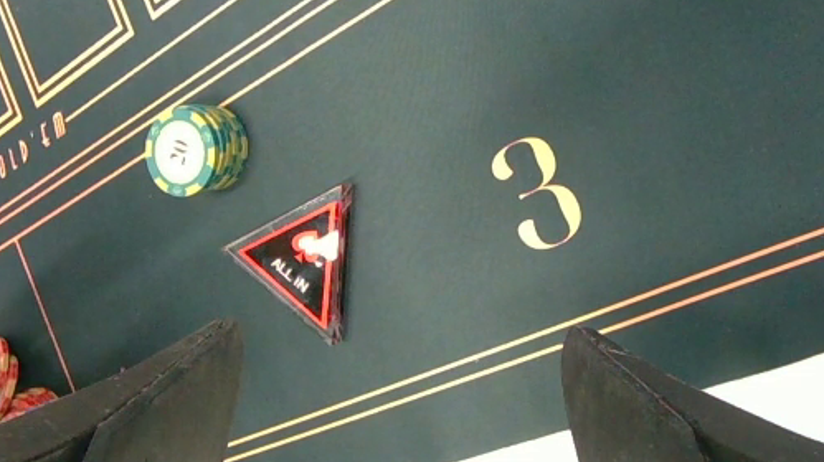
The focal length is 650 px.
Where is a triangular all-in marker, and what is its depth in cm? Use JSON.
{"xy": [294, 254], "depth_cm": 28.9}
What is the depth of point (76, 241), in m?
0.349
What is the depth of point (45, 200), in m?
0.354
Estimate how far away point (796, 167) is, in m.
0.219
